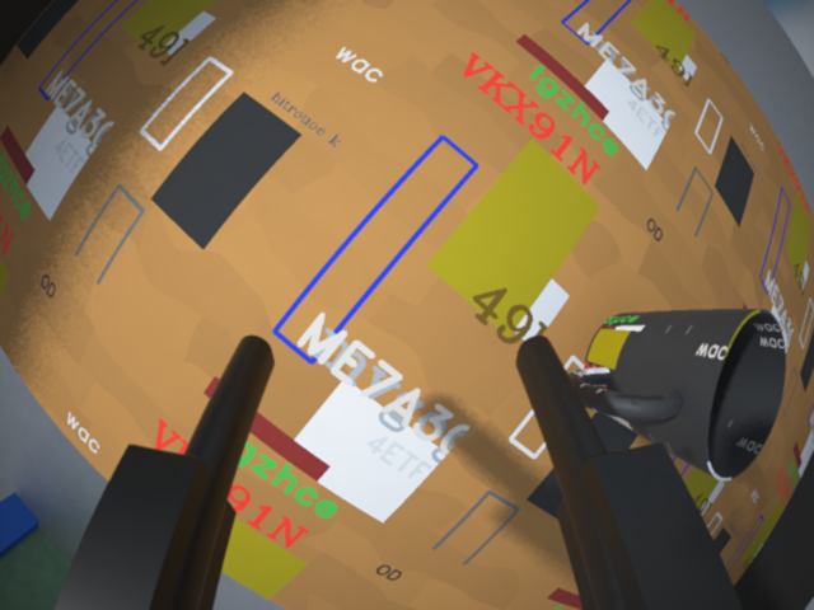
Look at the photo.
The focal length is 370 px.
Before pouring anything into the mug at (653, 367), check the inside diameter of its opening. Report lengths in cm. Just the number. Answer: 7.6
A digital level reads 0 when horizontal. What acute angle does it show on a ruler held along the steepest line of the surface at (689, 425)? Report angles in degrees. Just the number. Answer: 88
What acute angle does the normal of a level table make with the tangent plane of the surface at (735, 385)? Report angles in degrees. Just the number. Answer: 3
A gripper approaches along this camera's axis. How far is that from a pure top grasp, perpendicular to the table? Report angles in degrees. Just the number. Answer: 8
